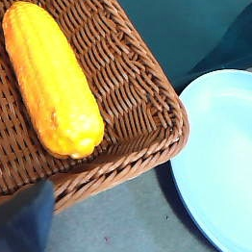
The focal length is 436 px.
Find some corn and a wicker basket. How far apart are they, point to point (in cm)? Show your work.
Corn: at (52, 78), depth ≈ 30.4 cm
Wicker basket: at (146, 140), depth ≈ 31.9 cm
Gap in the image plane ≈ 7.9 cm
Depth gap = 31.9 − 30.4 = 1.5 cm
Total distance = √(gap in the image plane² + depth gap²) = √(7.9² + 1.5²) = 8.0 cm
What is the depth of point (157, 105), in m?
0.334
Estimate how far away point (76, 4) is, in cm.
37.4
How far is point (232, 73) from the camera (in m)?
0.444
